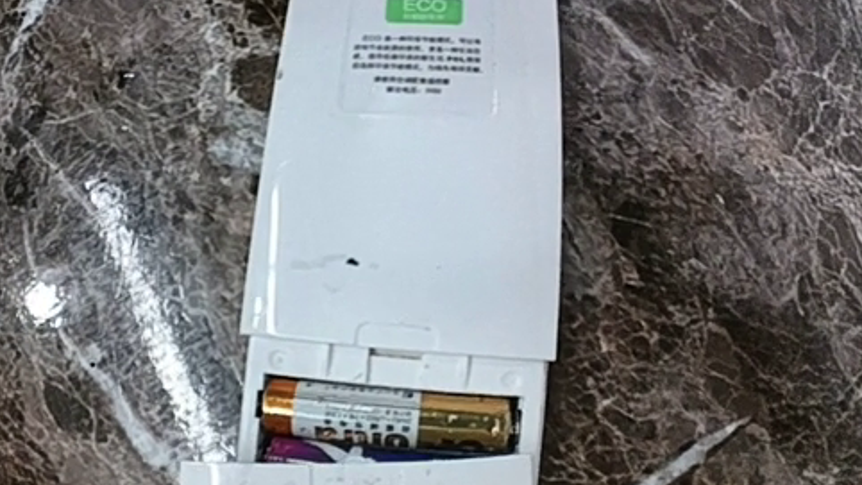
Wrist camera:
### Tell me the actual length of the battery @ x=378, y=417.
About 4.3 cm.

